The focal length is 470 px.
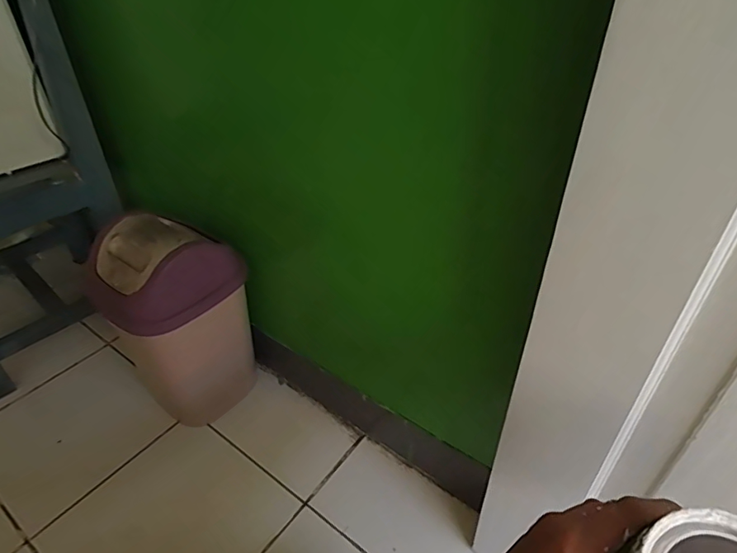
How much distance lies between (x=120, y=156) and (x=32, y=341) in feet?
1.355

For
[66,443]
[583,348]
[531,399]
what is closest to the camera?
[583,348]

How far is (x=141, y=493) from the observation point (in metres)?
0.786

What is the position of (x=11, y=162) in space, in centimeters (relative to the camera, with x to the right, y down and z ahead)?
(-62.5, -20.0, 83.2)

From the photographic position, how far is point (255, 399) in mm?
958

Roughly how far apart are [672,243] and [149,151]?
1.008 metres

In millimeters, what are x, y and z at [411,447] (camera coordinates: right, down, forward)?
(71, 284, 786)

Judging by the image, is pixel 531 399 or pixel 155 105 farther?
pixel 155 105

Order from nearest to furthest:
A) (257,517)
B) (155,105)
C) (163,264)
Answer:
(163,264) < (257,517) < (155,105)

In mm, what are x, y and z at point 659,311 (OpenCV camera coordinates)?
(206, 25, 335)

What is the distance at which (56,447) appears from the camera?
2.752 ft

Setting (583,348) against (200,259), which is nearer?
(583,348)

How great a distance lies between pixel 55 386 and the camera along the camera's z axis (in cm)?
95.9

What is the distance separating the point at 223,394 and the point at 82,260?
0.684m

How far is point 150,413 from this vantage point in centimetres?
88.6

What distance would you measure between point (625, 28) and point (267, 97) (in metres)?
0.936

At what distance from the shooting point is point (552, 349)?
415 mm

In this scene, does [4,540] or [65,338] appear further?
[65,338]

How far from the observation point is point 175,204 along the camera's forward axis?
1146 millimetres

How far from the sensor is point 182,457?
84.1cm

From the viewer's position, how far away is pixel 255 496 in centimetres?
78.1

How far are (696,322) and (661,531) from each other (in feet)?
0.482

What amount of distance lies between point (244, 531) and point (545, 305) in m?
0.606
